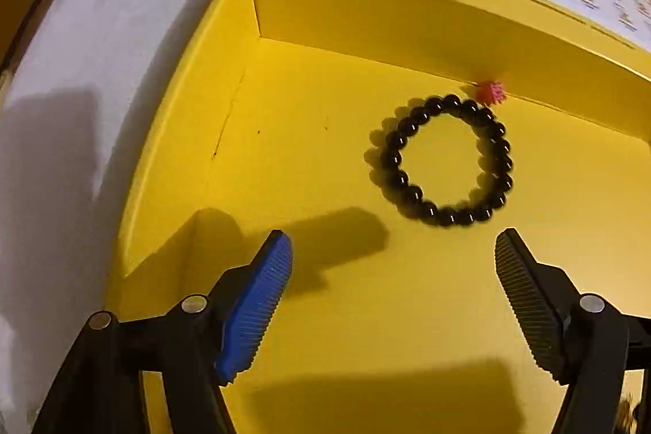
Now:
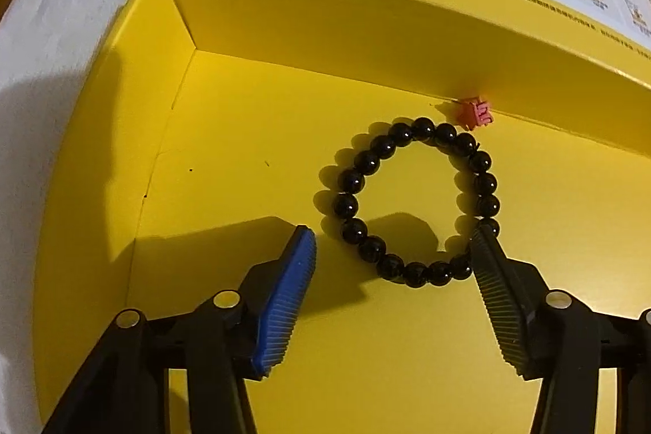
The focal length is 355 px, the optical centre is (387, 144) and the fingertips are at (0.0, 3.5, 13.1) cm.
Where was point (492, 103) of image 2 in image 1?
[505, 85]
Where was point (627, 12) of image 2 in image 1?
[615, 13]
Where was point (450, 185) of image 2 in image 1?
[473, 149]
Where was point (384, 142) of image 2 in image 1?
[422, 111]
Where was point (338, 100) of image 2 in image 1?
[380, 81]
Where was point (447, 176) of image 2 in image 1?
[470, 141]
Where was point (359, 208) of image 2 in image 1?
[402, 161]
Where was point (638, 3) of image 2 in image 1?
[625, 5]
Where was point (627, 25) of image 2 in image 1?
[614, 23]
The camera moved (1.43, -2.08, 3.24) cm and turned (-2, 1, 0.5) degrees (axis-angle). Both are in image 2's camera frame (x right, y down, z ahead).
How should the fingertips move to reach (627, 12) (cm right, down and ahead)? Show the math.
In image 1: (615, 13)
Lens distortion: too large to triangulate
Depth ≈ 14.6 cm
Right of the camera ≈ 12.7 cm
Down from the camera ≈ -6.9 cm
Offset = (right, down, depth) - fingertips = (12.7, -6.9, 14.6) - (0.0, 3.5, 13.1) = (12.7, -10.4, 1.5) cm
Between the fingers? no
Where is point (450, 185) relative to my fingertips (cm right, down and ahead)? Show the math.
In image 1: (473, 149)
Lens distortion: small
Corrected for the turn = (473, 149) rotated by (2, -1, -0.5) degrees = (466, 136)
Disparity in y = 136 - 185 = -49 px
Pixels from centre = 136 - 144 = -8 px
Depth = (focal length * move down - pixels from centre * move ahead) / disparity = (355 * (-2.08) - (-8) * 3.24) / (-49) = (-738.4 - (-25.92)) / (-49) = -712.48 / (-49) = 14.5 cm
Right of the camera = (x - centre x) * depth / focal length = (450 - 387) * 14.5 / 355 = 2.6 cm
Down from the camera = (y - centre y) * depth / focal length = (185 - 144) * 14.5 / 355 = 1.7 cm
Offset = (right, down, depth) - fingertips = (2.6, 1.7, 14.5) - (0.0, 3.5, 13.1) = (2.6, -1.8, 1.4) cm
Between the fingers? no
